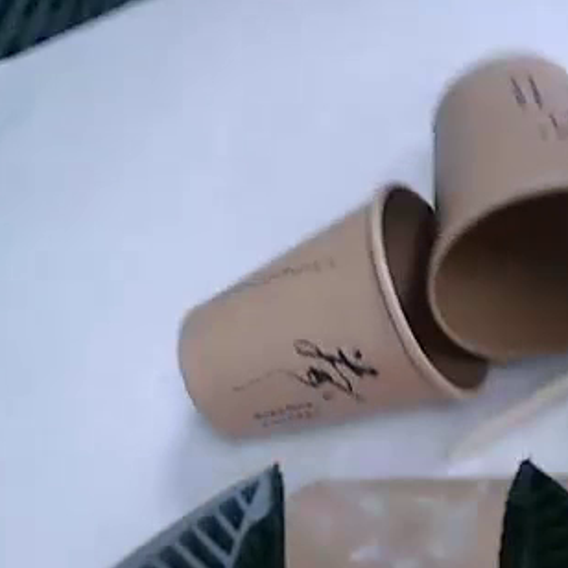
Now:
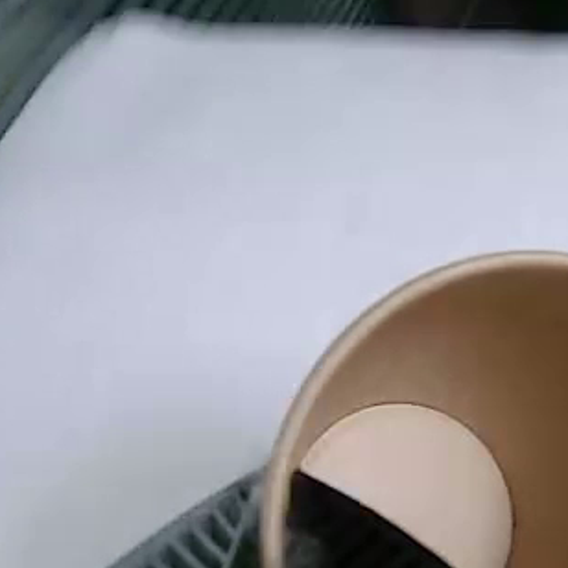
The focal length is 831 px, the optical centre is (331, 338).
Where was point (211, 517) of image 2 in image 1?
on the gripper
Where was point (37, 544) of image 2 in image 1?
out of view
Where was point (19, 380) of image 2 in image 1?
out of view
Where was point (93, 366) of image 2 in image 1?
out of view
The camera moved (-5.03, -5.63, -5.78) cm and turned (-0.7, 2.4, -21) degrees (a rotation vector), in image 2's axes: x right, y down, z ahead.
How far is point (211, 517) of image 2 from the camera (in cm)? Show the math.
In image 1: it moves with the camera, so can't triangulate
Depth ~ 11.9 cm
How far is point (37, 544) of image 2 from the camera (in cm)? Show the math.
In image 1: out of view, so can't triangulate
Depth ~ 39.2 cm
